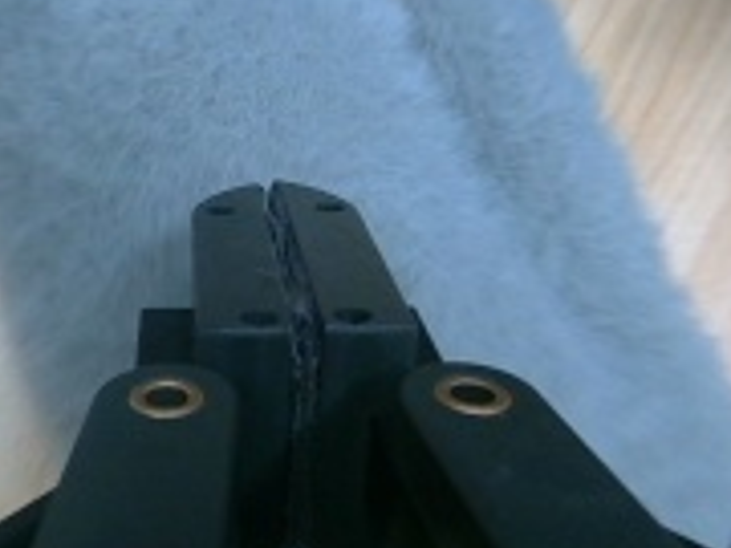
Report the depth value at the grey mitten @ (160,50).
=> 5.9 inches
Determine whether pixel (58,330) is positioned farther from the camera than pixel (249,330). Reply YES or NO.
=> YES
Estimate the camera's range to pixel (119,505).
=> 2.4 inches
